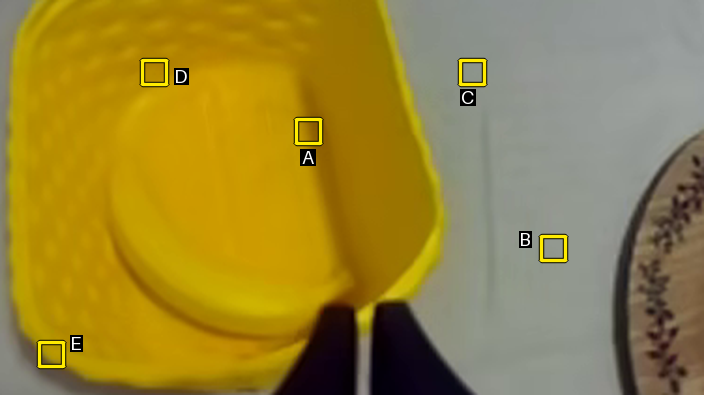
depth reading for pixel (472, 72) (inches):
19
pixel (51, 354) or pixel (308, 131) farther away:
pixel (308, 131)
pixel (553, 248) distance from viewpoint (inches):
17
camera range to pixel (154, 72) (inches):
17
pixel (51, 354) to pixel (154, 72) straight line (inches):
8
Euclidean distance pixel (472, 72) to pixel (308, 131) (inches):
5
